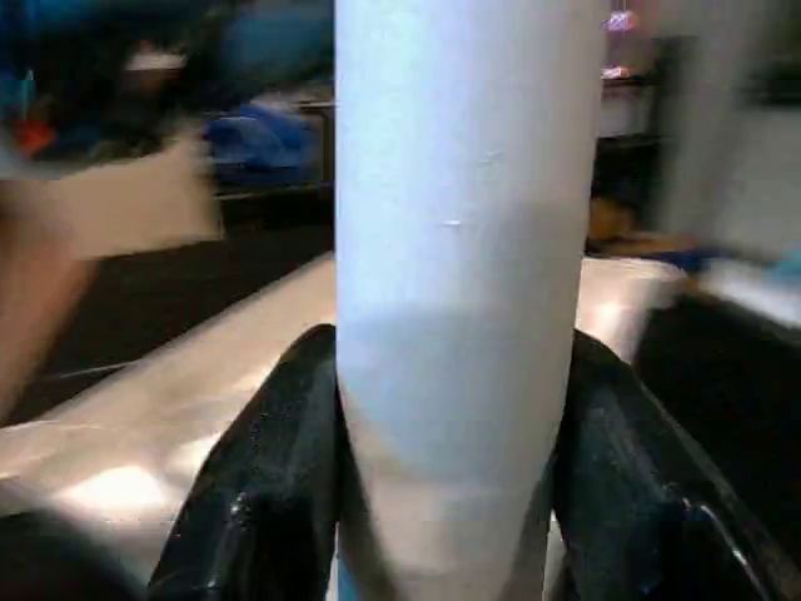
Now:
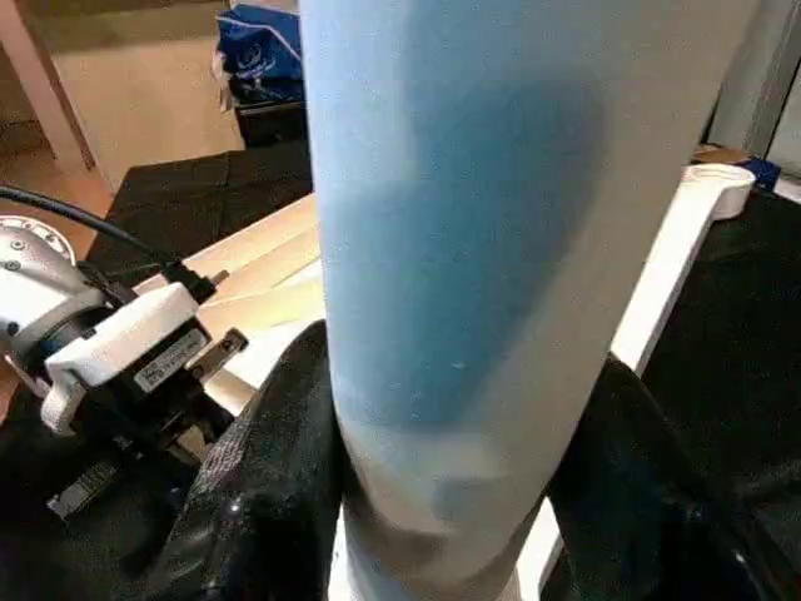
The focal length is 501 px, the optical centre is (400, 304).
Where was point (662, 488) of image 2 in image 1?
on the gripper
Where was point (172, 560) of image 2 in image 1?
on the gripper
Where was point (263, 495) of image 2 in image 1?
on the gripper
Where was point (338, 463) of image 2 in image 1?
on the gripper
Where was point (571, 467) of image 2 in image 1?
on the gripper
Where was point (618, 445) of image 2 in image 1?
on the gripper
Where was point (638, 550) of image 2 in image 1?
on the gripper
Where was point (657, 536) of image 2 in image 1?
on the gripper
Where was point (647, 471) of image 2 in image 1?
on the gripper
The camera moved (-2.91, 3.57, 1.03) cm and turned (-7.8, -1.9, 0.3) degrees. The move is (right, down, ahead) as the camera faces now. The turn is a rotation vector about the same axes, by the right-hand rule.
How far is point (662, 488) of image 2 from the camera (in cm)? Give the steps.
Same point in image 1: it moves with the camera, so can't triangulate
Depth ≈ 6.2 cm
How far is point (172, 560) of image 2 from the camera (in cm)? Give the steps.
Same point in image 1: it moves with the camera, so can't triangulate
Depth ≈ 5.4 cm
